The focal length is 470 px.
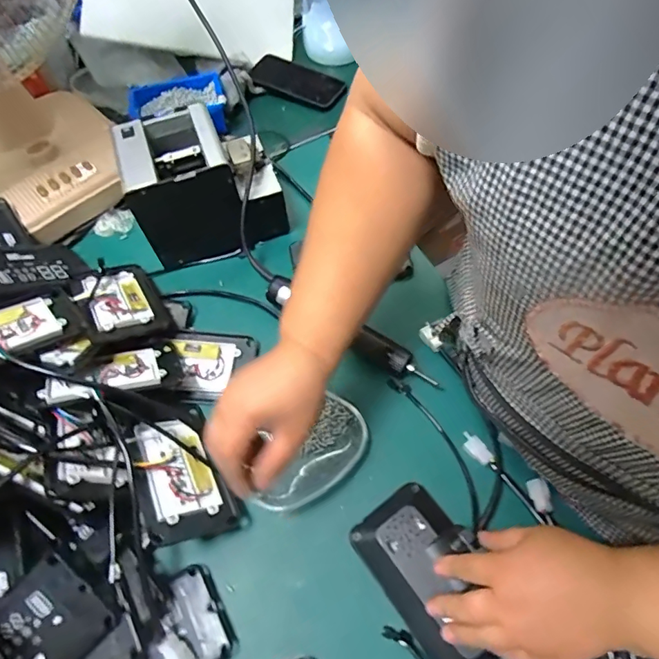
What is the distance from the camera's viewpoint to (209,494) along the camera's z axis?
1.519 feet

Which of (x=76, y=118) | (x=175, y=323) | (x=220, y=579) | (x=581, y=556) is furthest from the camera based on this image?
(x=76, y=118)

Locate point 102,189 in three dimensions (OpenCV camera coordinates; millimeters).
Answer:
(-328, -202, 678)

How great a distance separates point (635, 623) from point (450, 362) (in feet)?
0.936

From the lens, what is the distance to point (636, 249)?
19.4 cm

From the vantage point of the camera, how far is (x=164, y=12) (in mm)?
1092

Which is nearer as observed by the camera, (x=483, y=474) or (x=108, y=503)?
(x=108, y=503)

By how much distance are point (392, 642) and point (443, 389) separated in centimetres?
25.8

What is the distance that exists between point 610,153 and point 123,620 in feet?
1.617

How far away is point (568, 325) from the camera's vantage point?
248 mm

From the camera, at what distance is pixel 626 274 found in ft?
0.663

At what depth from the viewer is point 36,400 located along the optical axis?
467 mm

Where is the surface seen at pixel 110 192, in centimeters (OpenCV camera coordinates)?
(-32.1, -20.1, 68.6)

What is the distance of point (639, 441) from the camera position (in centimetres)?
26.2

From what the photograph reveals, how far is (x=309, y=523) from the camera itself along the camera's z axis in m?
0.480

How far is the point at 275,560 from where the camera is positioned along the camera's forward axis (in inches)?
18.27

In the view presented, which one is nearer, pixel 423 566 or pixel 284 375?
pixel 284 375

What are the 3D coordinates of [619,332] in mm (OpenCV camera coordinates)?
(141, 2, 228)

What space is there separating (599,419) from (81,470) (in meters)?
0.423

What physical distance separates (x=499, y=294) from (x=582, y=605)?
230 millimetres

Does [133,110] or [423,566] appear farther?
[133,110]

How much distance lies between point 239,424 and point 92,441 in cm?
20.8

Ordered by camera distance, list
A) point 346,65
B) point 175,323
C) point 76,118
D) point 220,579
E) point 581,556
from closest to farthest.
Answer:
point 581,556, point 220,579, point 175,323, point 76,118, point 346,65
